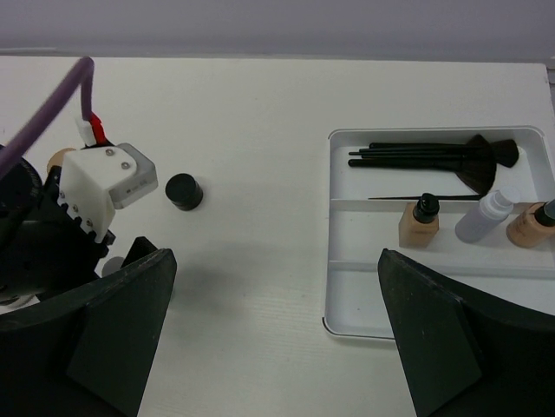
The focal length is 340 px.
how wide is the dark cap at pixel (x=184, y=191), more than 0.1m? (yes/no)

No.

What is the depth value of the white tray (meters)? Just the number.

0.385

